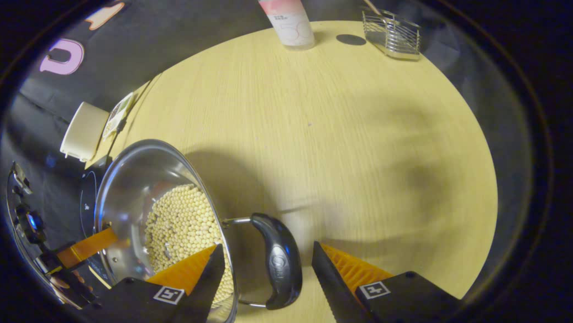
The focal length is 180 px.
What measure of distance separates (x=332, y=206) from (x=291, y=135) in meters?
0.100

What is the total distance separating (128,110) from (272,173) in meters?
0.533

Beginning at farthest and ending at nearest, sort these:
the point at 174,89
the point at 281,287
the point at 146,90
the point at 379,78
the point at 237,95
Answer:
the point at 146,90 → the point at 174,89 → the point at 237,95 → the point at 379,78 → the point at 281,287

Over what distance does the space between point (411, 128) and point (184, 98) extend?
14.94 inches

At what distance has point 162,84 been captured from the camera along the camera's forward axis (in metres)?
0.354

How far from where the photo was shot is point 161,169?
0.195 metres

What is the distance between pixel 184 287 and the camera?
0.060 metres

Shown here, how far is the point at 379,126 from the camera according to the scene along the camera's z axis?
0.182 meters

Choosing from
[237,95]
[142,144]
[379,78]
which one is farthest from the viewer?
[237,95]

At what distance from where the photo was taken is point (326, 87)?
217 millimetres

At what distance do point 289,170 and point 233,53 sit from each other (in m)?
0.324

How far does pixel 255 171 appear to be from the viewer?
198 mm

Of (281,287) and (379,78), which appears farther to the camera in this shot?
(379,78)

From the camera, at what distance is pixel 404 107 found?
0.182m

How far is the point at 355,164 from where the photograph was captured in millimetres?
175

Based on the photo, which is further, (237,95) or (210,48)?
(210,48)

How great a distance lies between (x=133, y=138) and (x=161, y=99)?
127 mm

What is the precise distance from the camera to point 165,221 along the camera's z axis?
0.199 metres

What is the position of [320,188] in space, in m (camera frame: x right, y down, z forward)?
(0.035, 0.031, 0.175)

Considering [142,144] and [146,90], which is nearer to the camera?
[142,144]

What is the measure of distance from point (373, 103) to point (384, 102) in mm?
17

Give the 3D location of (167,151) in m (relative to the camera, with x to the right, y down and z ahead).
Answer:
(-0.121, -0.015, 0.152)

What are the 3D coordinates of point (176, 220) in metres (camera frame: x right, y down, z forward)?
(-0.149, 0.090, 0.196)
